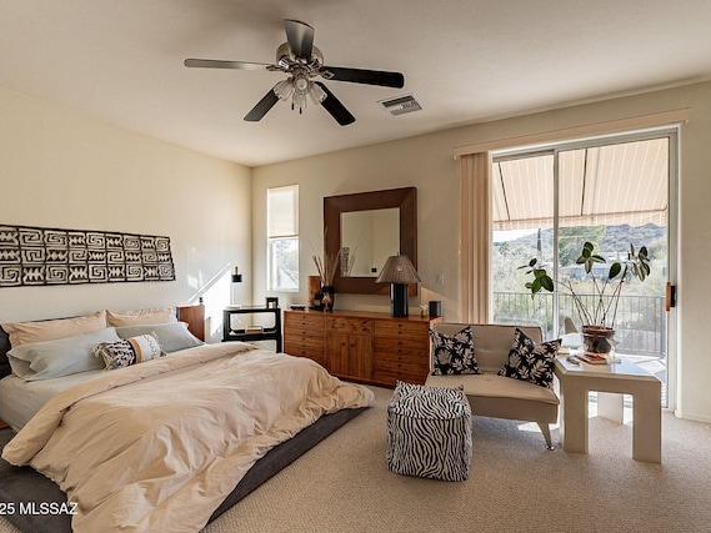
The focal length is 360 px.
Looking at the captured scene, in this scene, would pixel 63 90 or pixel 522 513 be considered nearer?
pixel 522 513

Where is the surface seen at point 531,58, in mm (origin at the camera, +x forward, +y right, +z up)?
(2701, 1346, 1591)

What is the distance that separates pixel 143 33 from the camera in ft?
8.17

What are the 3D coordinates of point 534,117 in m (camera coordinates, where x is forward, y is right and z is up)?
(3.70, 1.87, 1.55)

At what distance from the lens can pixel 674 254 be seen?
3269 millimetres

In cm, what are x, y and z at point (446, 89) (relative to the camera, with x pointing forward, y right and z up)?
(321, 82, 159)

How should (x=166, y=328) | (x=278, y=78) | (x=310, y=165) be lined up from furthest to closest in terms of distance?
(x=310, y=165) > (x=166, y=328) > (x=278, y=78)

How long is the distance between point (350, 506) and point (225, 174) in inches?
183

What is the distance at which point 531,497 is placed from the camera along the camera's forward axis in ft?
6.94

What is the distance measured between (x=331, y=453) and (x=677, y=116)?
4056 millimetres

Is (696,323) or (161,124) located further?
(161,124)

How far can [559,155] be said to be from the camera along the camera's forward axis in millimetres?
3742

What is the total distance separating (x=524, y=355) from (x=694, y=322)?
5.29 ft

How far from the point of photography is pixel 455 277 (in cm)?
414

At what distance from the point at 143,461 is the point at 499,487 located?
2.04 m

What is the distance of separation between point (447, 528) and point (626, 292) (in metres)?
2.98

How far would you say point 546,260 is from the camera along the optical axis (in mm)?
3838

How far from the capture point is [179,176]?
186 inches

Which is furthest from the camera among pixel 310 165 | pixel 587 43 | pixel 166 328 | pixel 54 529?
pixel 310 165

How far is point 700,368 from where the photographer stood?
3.07 meters

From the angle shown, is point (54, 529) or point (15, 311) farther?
point (15, 311)

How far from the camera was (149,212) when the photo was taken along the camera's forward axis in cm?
438

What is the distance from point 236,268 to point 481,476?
429cm
